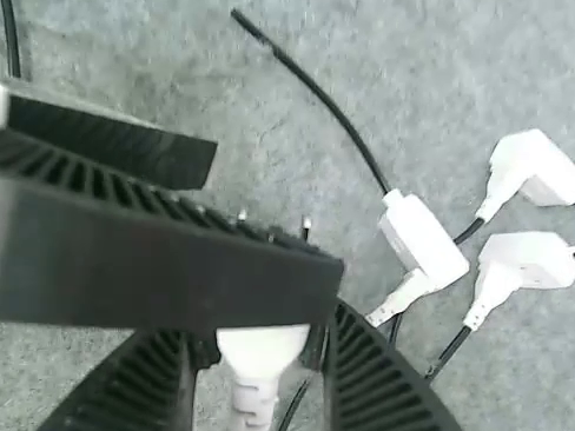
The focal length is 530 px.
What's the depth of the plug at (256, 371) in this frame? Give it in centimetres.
11.3 cm

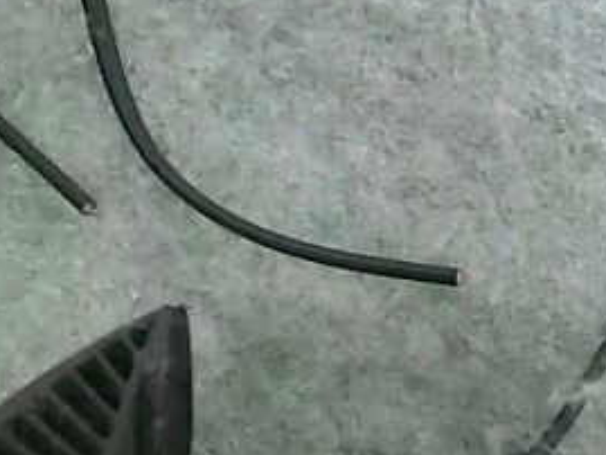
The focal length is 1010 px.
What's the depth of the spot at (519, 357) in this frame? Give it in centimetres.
20.8 cm

